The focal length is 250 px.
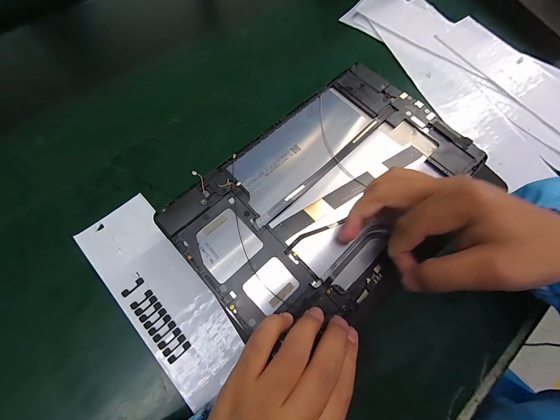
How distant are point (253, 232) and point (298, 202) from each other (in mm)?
42

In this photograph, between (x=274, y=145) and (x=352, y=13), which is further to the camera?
(x=352, y=13)

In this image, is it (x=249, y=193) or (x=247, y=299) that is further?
(x=249, y=193)

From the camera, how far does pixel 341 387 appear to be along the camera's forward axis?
13.8 cm

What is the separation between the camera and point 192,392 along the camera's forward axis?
194mm

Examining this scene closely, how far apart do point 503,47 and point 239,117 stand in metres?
0.745

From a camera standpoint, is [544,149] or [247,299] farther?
[544,149]

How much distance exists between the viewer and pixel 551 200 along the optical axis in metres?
0.165

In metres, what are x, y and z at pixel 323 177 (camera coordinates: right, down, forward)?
(0.036, -0.027, 0.204)

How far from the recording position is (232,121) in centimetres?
91.4

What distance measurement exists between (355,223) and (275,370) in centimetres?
10.3

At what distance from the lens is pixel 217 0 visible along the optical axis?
735mm

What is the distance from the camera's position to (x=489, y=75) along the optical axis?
0.312m

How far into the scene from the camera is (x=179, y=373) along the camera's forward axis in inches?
7.78

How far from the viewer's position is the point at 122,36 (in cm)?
70.6

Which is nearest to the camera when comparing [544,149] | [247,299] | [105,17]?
[247,299]

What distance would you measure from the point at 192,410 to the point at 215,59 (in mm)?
928

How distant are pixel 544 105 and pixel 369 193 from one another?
1.014 feet

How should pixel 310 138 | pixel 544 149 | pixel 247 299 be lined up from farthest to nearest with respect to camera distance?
pixel 544 149, pixel 310 138, pixel 247 299

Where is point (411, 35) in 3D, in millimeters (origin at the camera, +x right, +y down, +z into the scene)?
(177, -237, 335)

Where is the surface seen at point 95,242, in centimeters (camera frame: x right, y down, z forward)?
(-17.2, 3.0, 23.2)

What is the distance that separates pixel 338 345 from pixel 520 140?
0.324m

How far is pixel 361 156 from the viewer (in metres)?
0.213
